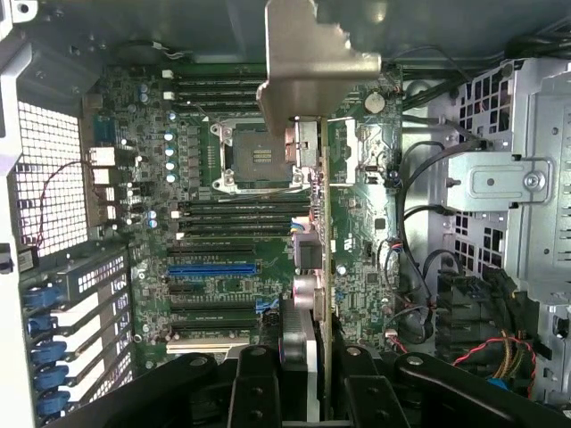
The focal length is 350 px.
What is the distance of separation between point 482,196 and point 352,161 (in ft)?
0.359

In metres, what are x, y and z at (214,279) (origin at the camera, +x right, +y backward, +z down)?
(-0.074, -0.370, 0.065)

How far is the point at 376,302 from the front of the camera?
37.8cm

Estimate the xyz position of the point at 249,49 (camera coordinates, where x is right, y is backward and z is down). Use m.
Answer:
(-0.032, -0.313, -0.151)

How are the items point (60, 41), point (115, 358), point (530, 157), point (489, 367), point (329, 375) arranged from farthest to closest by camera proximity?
point (115, 358), point (489, 367), point (530, 157), point (60, 41), point (329, 375)

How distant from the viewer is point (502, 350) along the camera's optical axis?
0.987 ft

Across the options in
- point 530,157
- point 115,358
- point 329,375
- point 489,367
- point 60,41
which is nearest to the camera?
point 329,375

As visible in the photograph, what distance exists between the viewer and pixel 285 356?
10.8 centimetres

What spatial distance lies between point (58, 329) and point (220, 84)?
0.255 m

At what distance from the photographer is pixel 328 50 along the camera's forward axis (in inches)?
3.23

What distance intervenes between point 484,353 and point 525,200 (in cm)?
13.7

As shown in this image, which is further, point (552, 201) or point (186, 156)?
point (186, 156)

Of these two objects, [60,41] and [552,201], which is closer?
[60,41]

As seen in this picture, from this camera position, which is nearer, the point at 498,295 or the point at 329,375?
the point at 329,375

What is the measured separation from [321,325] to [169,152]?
28.0 cm

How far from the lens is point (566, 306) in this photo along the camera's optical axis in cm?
24.7

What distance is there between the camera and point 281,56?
0.082m

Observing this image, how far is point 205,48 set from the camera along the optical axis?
31.1 centimetres

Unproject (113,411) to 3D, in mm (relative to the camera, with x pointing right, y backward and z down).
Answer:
(-38, -77, 43)

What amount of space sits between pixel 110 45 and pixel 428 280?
371 mm

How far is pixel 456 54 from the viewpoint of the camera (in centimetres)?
33.3

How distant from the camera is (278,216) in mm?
363
